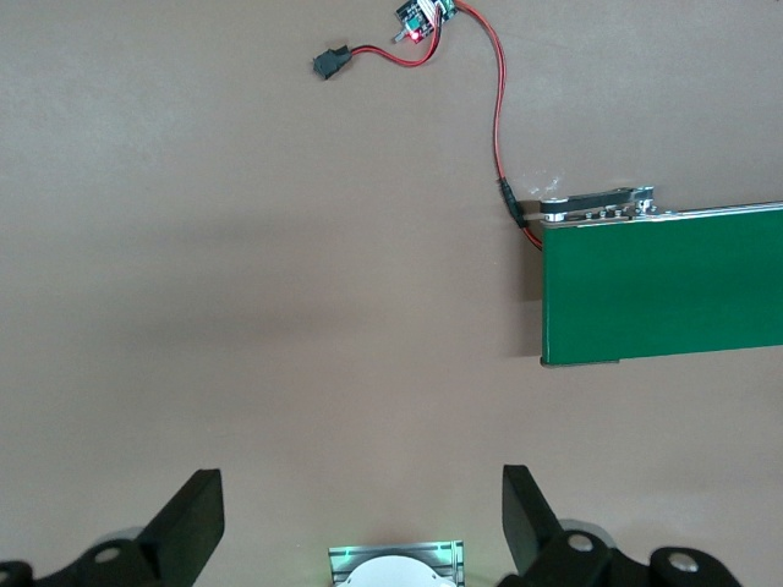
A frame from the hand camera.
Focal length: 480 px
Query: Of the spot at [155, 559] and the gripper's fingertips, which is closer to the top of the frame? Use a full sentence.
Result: The gripper's fingertips are closer to the top edge than the spot at [155, 559].
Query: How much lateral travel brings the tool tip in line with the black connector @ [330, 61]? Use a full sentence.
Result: The TCP must translate sideways to align with the black connector @ [330, 61], by 5.4 cm left.
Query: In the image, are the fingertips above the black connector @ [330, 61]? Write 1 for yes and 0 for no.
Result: 0.
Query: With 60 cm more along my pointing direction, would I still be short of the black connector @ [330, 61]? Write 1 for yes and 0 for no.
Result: 0
